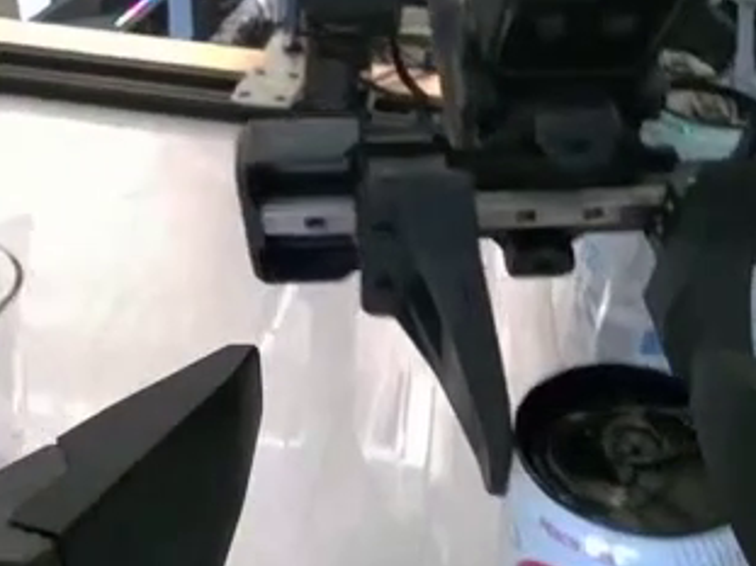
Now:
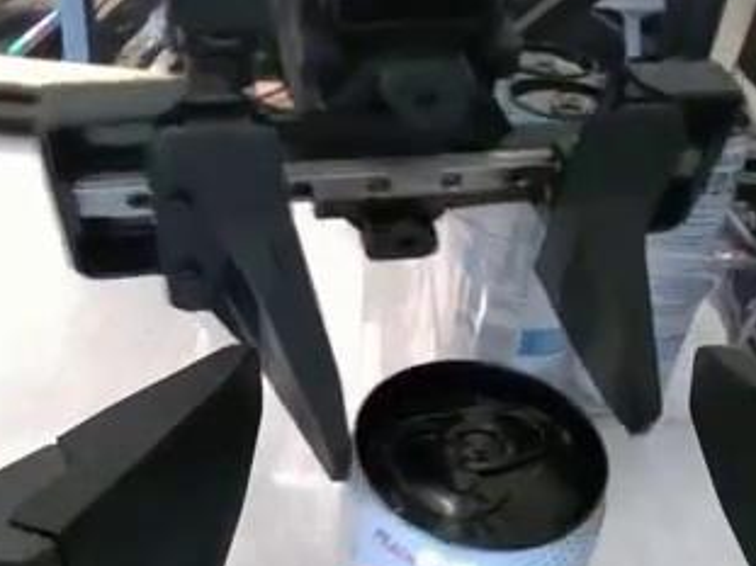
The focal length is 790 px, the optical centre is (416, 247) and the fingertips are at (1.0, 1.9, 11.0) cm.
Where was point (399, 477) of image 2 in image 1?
[561, 469]
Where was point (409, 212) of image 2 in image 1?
[552, 239]
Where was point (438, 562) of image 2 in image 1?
[603, 548]
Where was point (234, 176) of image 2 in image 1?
[432, 215]
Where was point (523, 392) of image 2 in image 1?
[671, 392]
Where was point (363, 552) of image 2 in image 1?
[527, 540]
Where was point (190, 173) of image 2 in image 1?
[394, 211]
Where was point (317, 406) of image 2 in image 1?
[482, 409]
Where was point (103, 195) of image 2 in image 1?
[288, 217]
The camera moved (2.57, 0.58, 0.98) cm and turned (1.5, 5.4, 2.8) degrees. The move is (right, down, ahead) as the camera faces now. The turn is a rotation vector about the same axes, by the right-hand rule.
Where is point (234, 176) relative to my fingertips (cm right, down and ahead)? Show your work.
Match in image 1: (432, 215)
Lens distortion: small
With the camera's turn undone = (432, 215) rotated by (-1.5, -5.4, -2.8) degrees = (356, 237)
Parallax in x = 356 − 234 = 122 px
Pixels from centre = 356 − 416 = -60 px
Depth = (focal length × move right − pixels from centre × move ahead) / parallax = (790 × 2.57 − (-60) × 0.98) / 122 = (2030.3 − (-58.8)) / 122 = 2089.1 / 122 = 17.1 cm
Right of the camera = (x − centre x) × depth / focal length = (234 − 416) × 17.1 / 790 = -3.9 cm
Down from the camera = (y − centre y) × depth / focal length = (176 − 247) × 17.1 / 790 = -1.5 cm
From the fingertips = (right, down, depth) − fingertips = (-3.9, -1.5, 17.1) − (1.0, 1.9, 11.0) = (-4.9, -3.4, 6.1) cm
Between the fingers? no
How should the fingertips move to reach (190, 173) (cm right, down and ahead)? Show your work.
Match in image 1: (394, 211)
Lens distortion: small
With the camera's turn undone = (394, 211) rotated by (-1.5, -5.4, -2.8) degrees = (318, 234)
Parallax in x = 318 − 190 = 128 px
Pixels from centre = 318 − 416 = -98 px
Depth = (focal length × move right − pixels from centre × move ahead) / parallax = (790 × 2.57 − (-98) × 0.98) / 128 = (2030.3 − (-96.04)) / 128 = 2126.34 / 128 = 16.6 cm
Right of the camera = (x − centre x) × depth / focal length = (190 − 416) × 16.6 / 790 = -4.7 cm
Down from the camera = (y − centre y) × depth / focal length = (173 − 247) × 16.6 / 790 = -1.6 cm
From the fingertips = (right, down, depth) − fingertips = (-4.7, -1.6, 16.6) − (1.0, 1.9, 11.0) = (-5.7, -3.5, 5.6) cm
Between the fingers? no
